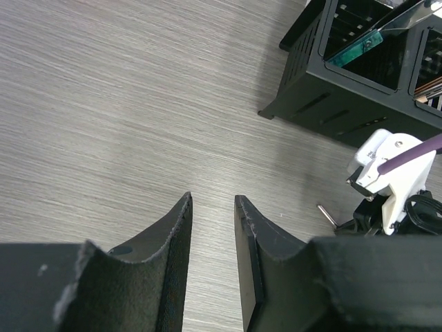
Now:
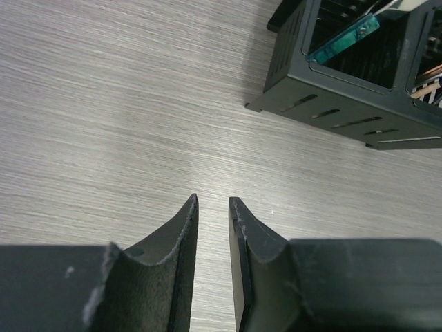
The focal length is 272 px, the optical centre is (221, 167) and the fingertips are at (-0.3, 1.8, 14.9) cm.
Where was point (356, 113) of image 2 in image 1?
[362, 115]
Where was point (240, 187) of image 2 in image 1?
[251, 188]
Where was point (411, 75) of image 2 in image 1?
[412, 82]
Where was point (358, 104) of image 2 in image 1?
[366, 103]
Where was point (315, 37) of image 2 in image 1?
[327, 48]
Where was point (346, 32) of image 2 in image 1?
[354, 45]
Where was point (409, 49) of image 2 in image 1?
[410, 58]
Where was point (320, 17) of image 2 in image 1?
[330, 35]
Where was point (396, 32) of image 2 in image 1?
[397, 47]
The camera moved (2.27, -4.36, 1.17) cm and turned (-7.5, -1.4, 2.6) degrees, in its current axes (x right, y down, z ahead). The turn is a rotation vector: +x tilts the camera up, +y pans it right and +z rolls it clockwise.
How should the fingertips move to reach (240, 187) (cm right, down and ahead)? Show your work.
Match in image 1: (251, 188)
Lens distortion: small
Without the rotation = (251, 188) rotated by (7.5, 1.4, -2.6) degrees = (258, 151)
Shift in y = 151 - 187 = -36 px
Pixels from centre = 151 - 167 = -16 px
Depth = (focal length * move down - pixels from centre * move ahead) / shift = (272 * (-4.36) - (-16) * 1.17) / (-36) = (-1185.92 - (-18.72)) / (-36) = -1167.2 / (-36) = 32.4 cm
Right of the camera = (x - centre x) * depth / focal length = (240 - 221) * 32.4 / 272 = 2.3 cm
Down from the camera = (y - centre y) * depth / focal length = (187 - 167) * 32.4 / 272 = 2.4 cm
From the fingertips = (right, down, depth) - fingertips = (2.3, 2.4, 32.4) - (-0.3, 1.8, 14.9) = (2.6, 0.6, 17.5) cm
Between the fingers? no
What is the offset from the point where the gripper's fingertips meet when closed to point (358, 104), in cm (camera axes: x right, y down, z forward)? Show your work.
Match in image 1: (366, 103)
Lens distortion: small
Without the rotation = (366, 103) rotated by (7.5, 1.4, -2.6) degrees = (377, 56)
Shift in y = 56 - 104 = -48 px
Pixels from centre = 56 - 167 = -111 px
Depth = (focal length * move down - pixels from centre * move ahead) / shift = (272 * (-4.36) - (-111) * 1.17) / (-48) = (-1185.92 - (-129.87)) / (-48) = -1056.05 / (-48) = 22.0 cm
Right of the camera = (x - centre x) * depth / focal length = (358 - 221) * 22.0 / 272 = 11.1 cm
Down from the camera = (y - centre y) * depth / focal length = (104 - 167) * 22.0 / 272 = -5.1 cm
From the fingertips = (right, down, depth) - fingertips = (11.1, -5.1, 22.0) - (-0.3, 1.8, 14.9) = (11.4, -6.9, 7.1) cm
Between the fingers? no
